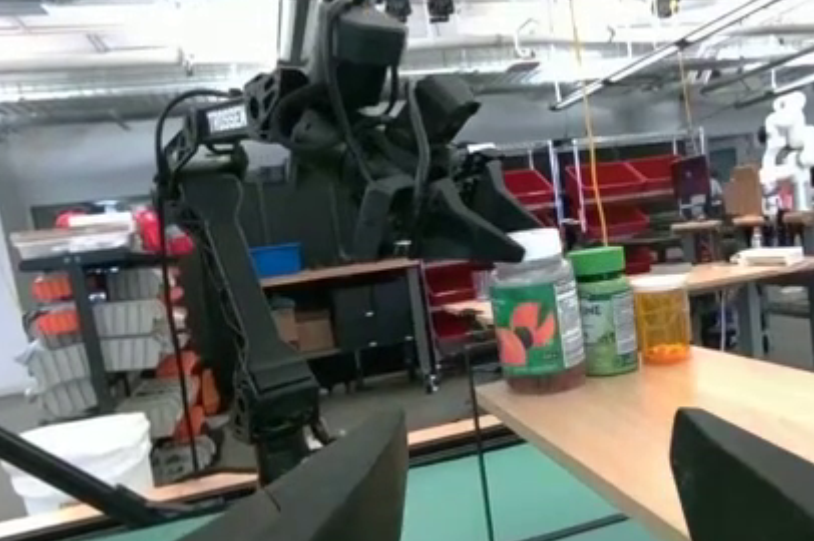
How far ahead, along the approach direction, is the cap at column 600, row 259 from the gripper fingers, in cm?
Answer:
about 37.8 cm
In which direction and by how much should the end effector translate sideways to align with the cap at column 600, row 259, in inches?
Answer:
right by 3.2 in
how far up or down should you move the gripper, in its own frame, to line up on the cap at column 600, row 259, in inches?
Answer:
down by 2.8 in
